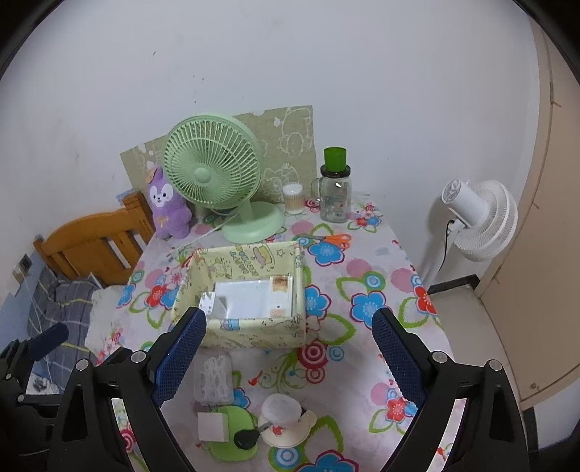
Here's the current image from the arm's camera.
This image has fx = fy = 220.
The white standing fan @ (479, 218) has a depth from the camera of 0.51m.
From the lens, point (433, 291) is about 1.13m away.
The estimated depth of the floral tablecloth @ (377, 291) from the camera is 0.40m.
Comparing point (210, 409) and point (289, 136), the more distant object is point (289, 136).
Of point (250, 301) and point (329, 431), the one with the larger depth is point (250, 301).
